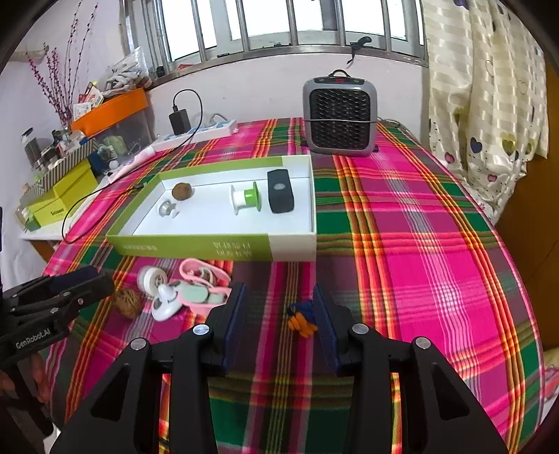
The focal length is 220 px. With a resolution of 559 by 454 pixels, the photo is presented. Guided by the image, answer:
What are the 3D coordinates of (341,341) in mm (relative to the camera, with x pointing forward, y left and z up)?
(71, -24, -40)

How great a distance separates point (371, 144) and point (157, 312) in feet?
1.151

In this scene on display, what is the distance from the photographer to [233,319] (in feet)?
0.282

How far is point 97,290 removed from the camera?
0.405 ft

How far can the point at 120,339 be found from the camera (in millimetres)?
143

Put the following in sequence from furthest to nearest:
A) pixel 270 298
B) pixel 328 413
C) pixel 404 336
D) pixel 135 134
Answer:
1. pixel 135 134
2. pixel 270 298
3. pixel 404 336
4. pixel 328 413

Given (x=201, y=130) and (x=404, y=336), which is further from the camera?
(x=201, y=130)

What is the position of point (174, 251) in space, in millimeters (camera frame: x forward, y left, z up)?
(196, 103, -17)

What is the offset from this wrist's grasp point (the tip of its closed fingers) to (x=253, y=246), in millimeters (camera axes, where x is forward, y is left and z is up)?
(48, 22, 26)

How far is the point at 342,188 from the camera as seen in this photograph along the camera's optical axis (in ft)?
0.866

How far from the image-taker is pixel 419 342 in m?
0.063

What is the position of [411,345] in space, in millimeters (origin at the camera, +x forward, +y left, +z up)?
(65, -53, -44)

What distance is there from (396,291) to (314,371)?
0.300 ft

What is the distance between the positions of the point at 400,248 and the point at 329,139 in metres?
0.209

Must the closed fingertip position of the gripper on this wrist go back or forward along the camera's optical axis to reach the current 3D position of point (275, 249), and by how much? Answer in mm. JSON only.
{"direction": "forward", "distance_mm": 49}

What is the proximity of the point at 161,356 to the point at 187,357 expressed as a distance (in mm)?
15

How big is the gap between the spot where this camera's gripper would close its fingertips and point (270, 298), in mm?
42

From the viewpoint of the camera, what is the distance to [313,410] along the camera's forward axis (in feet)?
0.330

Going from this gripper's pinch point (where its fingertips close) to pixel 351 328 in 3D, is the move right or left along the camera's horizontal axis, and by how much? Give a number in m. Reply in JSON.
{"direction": "right", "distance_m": 0.028}

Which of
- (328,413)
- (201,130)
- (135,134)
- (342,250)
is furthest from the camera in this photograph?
(135,134)

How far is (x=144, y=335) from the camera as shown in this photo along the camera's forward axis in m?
0.147

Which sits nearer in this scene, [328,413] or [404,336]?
[328,413]

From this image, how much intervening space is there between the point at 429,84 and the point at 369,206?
1.848ft

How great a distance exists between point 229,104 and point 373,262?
2.025ft

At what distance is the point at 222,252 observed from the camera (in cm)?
18.7

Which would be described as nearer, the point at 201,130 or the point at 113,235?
the point at 113,235

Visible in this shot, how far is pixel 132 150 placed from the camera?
53.7cm
